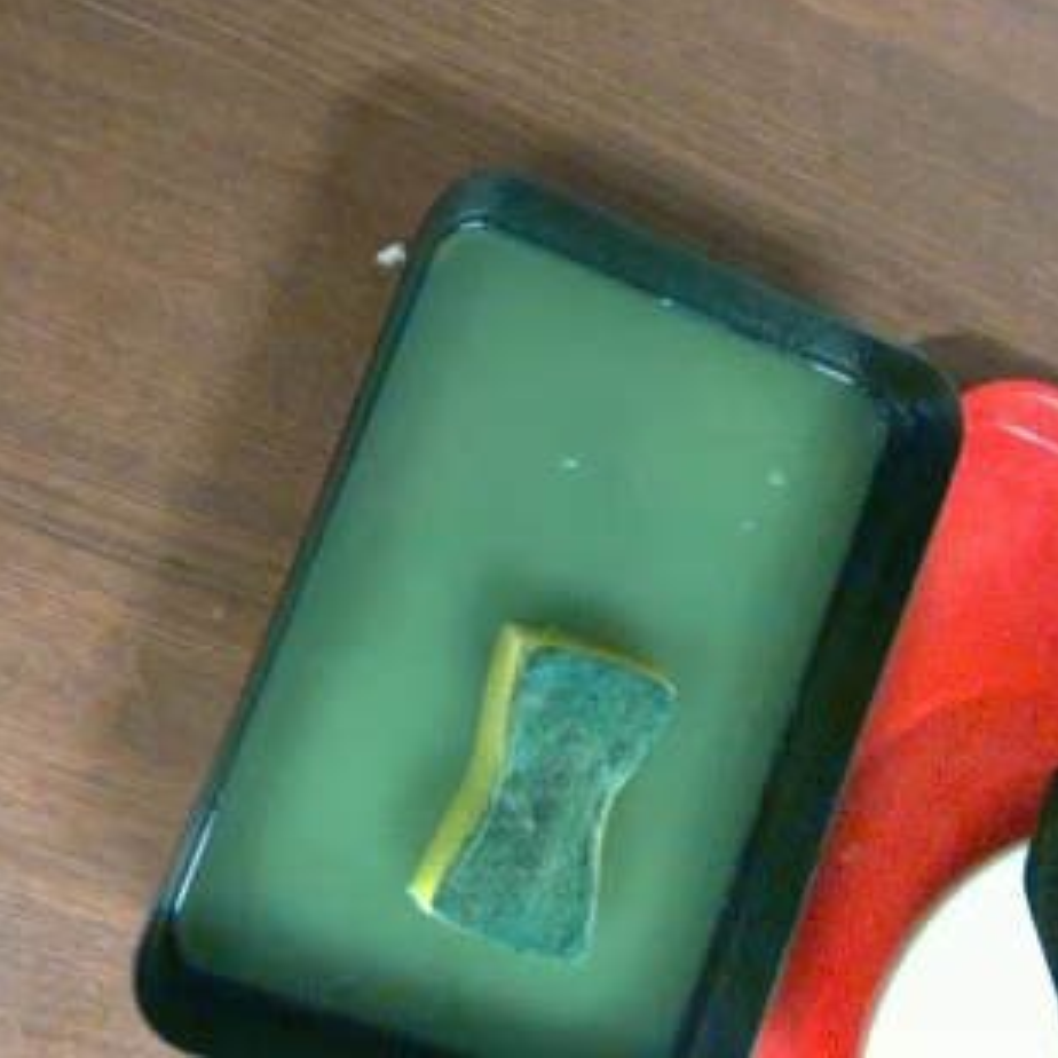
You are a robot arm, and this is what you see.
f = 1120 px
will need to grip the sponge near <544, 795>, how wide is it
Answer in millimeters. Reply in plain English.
Around 47 millimeters across.
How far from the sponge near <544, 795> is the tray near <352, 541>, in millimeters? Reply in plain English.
approx 99 millimeters
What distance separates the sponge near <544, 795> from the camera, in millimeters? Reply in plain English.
Maybe 343 millimeters.
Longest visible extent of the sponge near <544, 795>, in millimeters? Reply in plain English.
Best guess, 95 millimeters.
